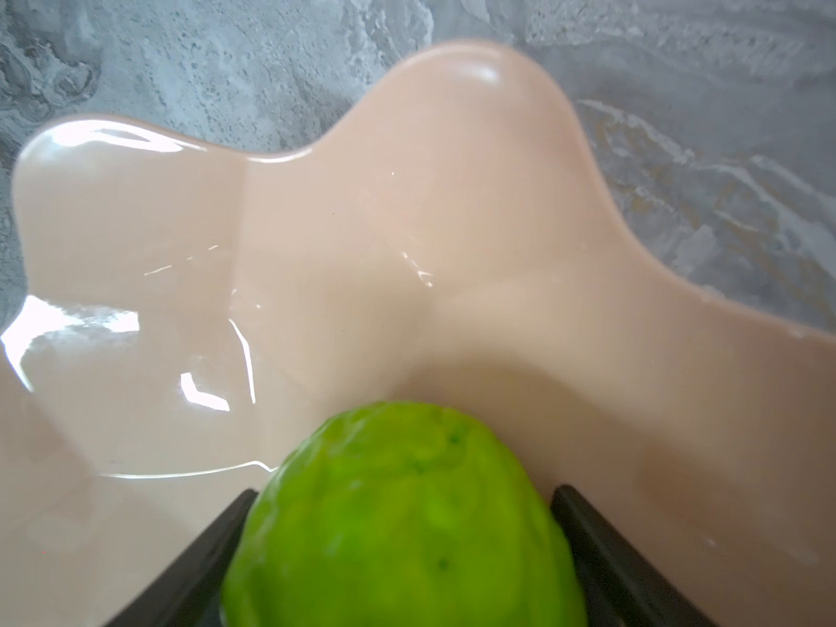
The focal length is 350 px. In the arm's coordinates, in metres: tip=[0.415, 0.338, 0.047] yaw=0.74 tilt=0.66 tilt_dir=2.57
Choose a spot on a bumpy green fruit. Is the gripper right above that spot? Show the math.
Bumpy green fruit: pixel (404, 520)
Going straight down, the gripper lands at: (398, 507)
Offset right in the image ≈ 0.008 m
Offset up in the image ≈ 0.009 m, after correcting for the viewing angle (in raw pixels, the point is below the landing spot)
Image right, in the arm's axes = (cos(yaw), sin(yaw)) = (cos(0.74), sin(0.74)) = (0.738, 0.674)
Image up, in the arm's axes = (-sin(yaw), cos(yaw)) = (-0.674, 0.738)
Move = offset right × image right + offset up × image up = 0.008 × (0.738, 0.674) + 0.009 × (-0.674, 0.738) = (0.000, 0.012) m
Goal = tip + move = (0.415, 0.338) + (0.000, 0.012) = (0.415, 0.350) m
Length of the move = √(0.000² + 0.012²) = 0.012 m
Lined up (within 0.02 m)? 0.012 < 0.02, so yes
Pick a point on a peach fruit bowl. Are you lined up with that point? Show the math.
Peach fruit bowl: pixel (304, 245)
Going straight down, the gripper lands at: (398, 507)
Offset right in the image ≈ -0.024 m
Offset up in the image ≈ 0.067 m
Image right, in the arm's axes = (cos(yaw), sin(yaw)) = (cos(0.74), sin(0.74)) = (0.738, 0.674)
Image up, in the arm's axes = (-sin(yaw), cos(yaw)) = (-0.674, 0.738)
Move = offset right × image right + offset up × image up = -0.024 × (0.738, 0.674) + 0.067 × (-0.674, 0.738) = (-0.063, 0.033) m
Goal = tip + move = (0.415, 0.338) + (-0.063, 0.033) = (0.352, 0.371) m
Length of the move = √((-0.063)² + 0.033²) = 0.071 m
Lined up (within 0.02 m)? 0.071 ≥ 0.02, so no
